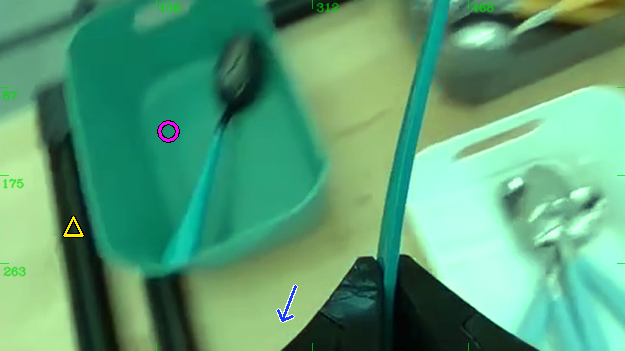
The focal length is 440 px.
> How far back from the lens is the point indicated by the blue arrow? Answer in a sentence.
The point indicated by the blue arrow appears at a camera distance of 298 mm.
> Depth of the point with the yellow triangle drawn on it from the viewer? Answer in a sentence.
The depth of the point with the yellow triangle drawn on it is 328 mm.
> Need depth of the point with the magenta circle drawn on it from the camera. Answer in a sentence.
Judging by eye, the point with the magenta circle drawn on it is 370 mm from the camera.
